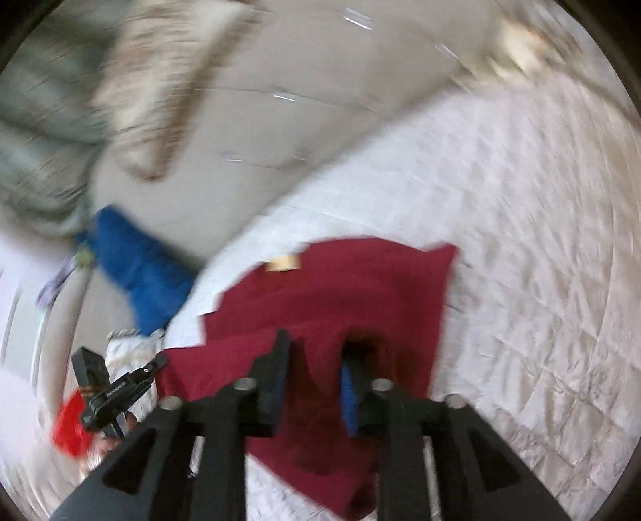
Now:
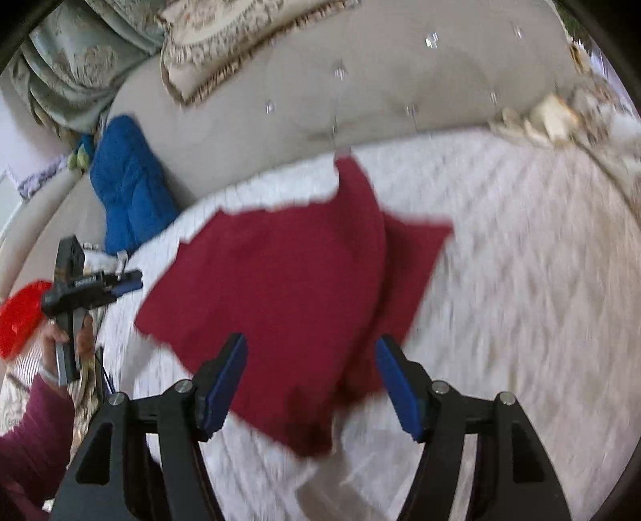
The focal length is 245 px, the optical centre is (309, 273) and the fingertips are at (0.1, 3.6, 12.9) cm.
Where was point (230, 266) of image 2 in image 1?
[255, 330]
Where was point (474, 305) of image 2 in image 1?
[498, 331]
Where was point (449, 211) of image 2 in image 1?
[449, 216]
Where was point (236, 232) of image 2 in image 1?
[250, 295]
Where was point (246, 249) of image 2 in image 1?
[264, 311]
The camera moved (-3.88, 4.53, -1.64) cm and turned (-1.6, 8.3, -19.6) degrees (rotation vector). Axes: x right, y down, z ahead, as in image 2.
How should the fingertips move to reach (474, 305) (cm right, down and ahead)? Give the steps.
Match in image 1: (498, 331)
Lens distortion: too large to triangulate
Depth: about 15.2 cm
Right of the camera: about 12.3 cm
Down from the camera: about 2.4 cm
Offset = (right, down, depth) - fingertips = (12.3, 2.4, 15.2) - (0.1, 3.6, 12.9) = (12.2, -1.2, 2.3) cm
Is that point where the fingertips would close? no
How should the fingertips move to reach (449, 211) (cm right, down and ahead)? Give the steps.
Match in image 1: (449, 216)
Lens distortion: too large to triangulate
Depth: about 21.2 cm
Right of the camera: about 14.0 cm
Down from the camera: about -6.2 cm
Offset = (right, down, depth) - fingertips = (14.0, -6.2, 21.2) - (0.1, 3.6, 12.9) = (13.9, -9.8, 8.3) cm
Is that point where the fingertips would close? no
